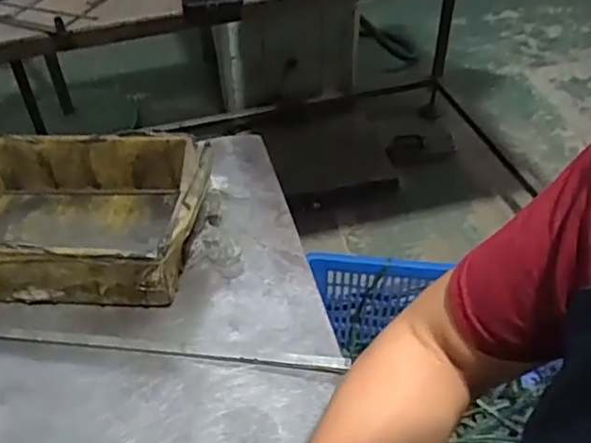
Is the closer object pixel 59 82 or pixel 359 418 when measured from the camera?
pixel 359 418

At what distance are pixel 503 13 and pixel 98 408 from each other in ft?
6.102

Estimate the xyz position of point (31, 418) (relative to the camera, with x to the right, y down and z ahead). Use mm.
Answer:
(-212, 158, 478)

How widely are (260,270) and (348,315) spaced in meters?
0.696

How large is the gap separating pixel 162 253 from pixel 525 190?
134.9 centimetres

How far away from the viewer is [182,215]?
55.1 centimetres

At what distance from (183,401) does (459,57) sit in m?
1.610

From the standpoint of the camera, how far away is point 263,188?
68.5 centimetres

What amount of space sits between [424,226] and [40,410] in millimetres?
1226

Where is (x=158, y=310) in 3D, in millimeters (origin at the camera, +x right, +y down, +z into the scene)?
(-126, 82, 565)

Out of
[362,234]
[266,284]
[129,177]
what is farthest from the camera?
[362,234]

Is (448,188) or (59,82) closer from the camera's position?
(448,188)

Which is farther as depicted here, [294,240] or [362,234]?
[362,234]

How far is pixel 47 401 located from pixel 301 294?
24.3 cm

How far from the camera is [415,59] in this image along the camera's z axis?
1.957 meters

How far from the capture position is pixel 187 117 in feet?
6.130

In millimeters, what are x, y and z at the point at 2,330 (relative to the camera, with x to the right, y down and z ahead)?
(-264, 98, 540)

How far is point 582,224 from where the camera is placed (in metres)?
0.293

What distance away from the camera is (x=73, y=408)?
19.23 inches

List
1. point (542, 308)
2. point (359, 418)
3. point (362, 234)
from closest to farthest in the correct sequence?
1. point (542, 308)
2. point (359, 418)
3. point (362, 234)

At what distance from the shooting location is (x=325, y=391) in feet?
1.685

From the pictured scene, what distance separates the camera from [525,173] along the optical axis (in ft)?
5.266

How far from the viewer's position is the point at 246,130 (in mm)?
1796
